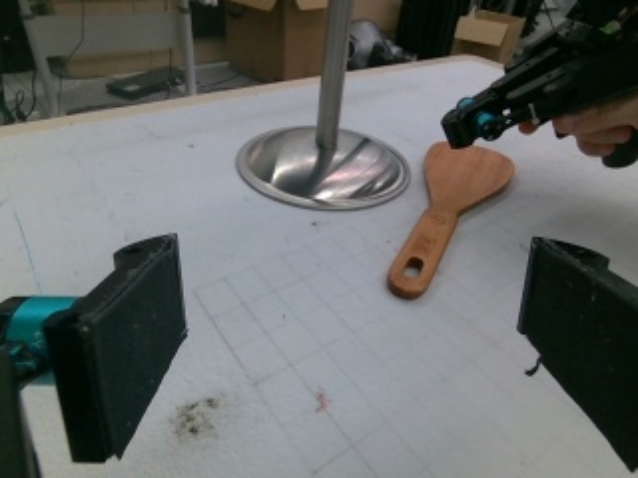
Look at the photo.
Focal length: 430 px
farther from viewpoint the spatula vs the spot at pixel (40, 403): The spatula.
